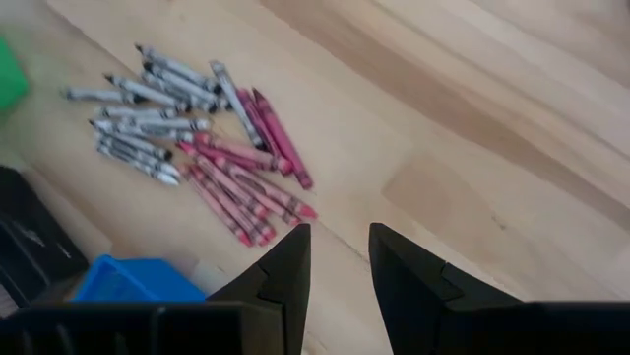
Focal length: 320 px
If a tool sits on the left side of the grey-white crayon at pixel (218, 65) in the camera's view and pushes it sideways, will the grey-white crayon at pixel (218, 65) move away from the gripper?
=> no
If someone viewed this photo upside down, would the grey-white crayon at pixel (218, 65) look lower than the pink crayon at pixel (274, 163) to them?
=> yes
